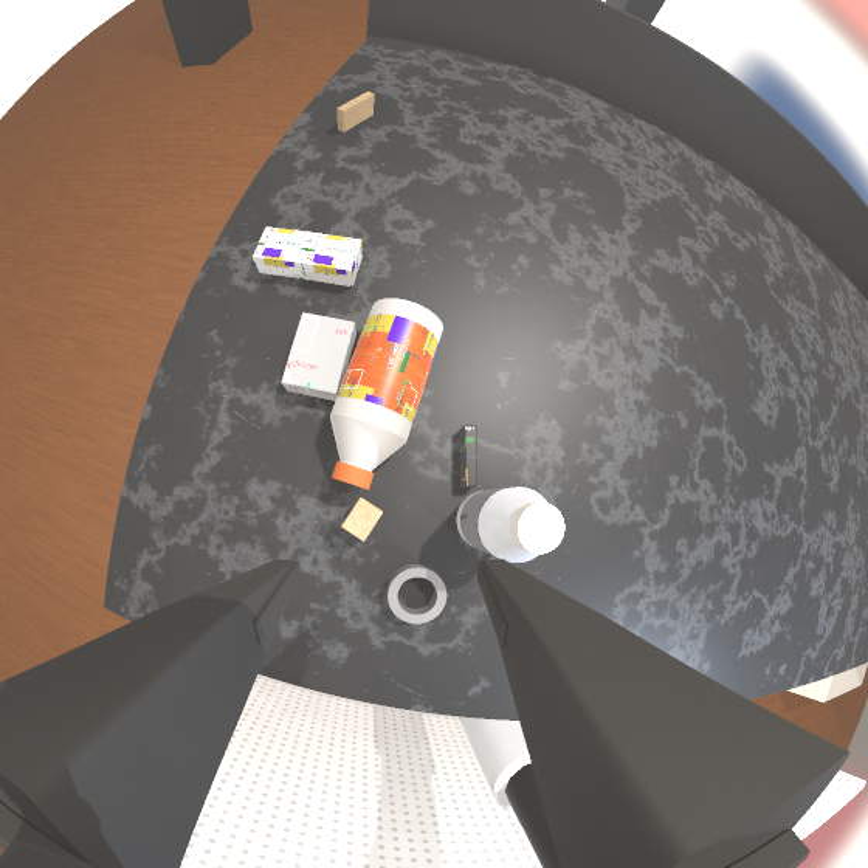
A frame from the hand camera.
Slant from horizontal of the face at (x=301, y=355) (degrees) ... 0
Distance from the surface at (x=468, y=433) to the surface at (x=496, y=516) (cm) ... 9.9
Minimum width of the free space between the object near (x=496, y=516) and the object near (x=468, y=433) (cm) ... 0.5
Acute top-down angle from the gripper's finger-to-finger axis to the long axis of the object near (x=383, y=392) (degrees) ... 72
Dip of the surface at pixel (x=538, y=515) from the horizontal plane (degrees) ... 0
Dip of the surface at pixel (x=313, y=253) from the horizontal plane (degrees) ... 0
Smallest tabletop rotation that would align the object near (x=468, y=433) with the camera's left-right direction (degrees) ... 90
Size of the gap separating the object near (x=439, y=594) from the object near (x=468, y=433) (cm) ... 7.3
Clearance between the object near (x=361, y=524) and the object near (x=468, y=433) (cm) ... 6.9
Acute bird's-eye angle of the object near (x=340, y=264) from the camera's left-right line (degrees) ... 10
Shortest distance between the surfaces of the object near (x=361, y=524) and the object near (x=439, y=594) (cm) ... 4.0
